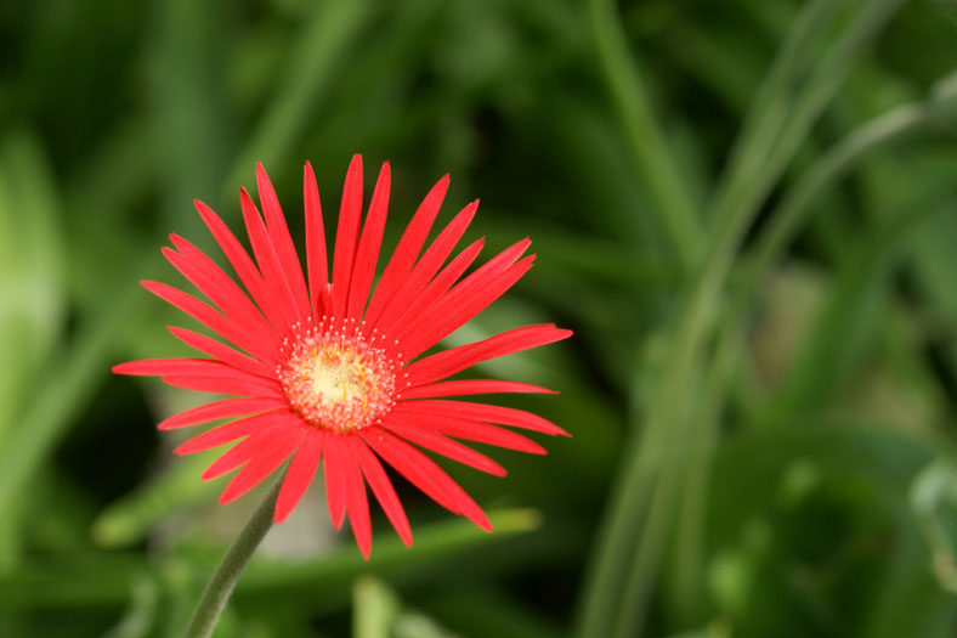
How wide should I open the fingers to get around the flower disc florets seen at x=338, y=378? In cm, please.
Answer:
2.0 centimetres
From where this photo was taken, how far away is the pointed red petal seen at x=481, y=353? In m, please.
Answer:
0.242 metres
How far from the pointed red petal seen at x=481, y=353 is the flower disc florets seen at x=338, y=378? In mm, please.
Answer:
35 millimetres
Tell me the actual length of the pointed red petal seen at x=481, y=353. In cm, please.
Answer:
2.7 centimetres
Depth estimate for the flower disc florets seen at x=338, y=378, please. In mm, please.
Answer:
267 millimetres
